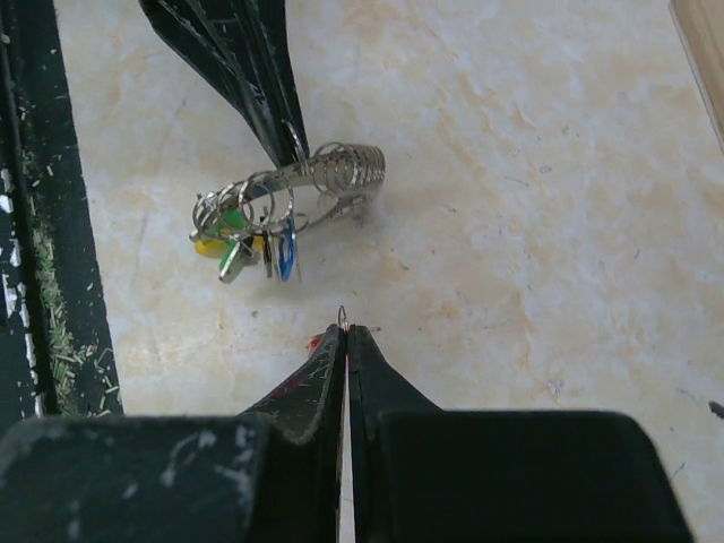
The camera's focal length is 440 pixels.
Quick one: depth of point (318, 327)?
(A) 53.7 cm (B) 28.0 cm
B

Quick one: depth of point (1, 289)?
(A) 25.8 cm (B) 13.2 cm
A

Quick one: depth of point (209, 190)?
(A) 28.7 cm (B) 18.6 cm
A

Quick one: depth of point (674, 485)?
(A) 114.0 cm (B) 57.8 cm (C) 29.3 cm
C

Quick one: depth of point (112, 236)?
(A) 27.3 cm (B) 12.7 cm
A

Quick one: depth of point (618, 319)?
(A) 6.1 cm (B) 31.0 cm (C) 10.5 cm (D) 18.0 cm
B

